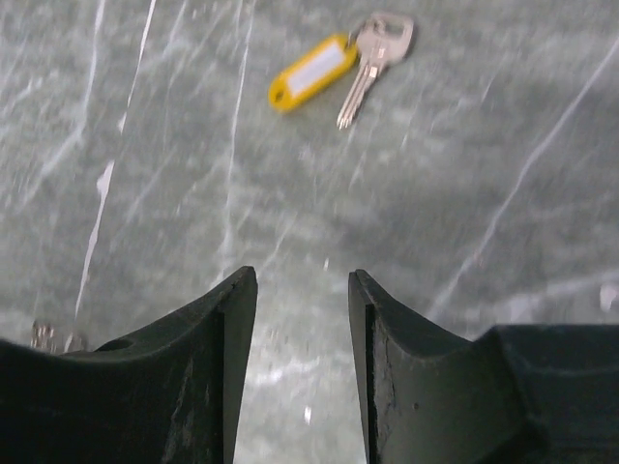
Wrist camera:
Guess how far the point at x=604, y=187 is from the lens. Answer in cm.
about 14.6 centimetres
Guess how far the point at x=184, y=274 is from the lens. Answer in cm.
about 21.1 centimetres
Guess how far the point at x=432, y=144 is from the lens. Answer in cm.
about 16.7 centimetres
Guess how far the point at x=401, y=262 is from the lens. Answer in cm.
about 17.2 centimetres
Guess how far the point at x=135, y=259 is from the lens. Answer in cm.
about 22.2 centimetres
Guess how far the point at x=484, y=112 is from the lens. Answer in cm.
about 16.0 centimetres
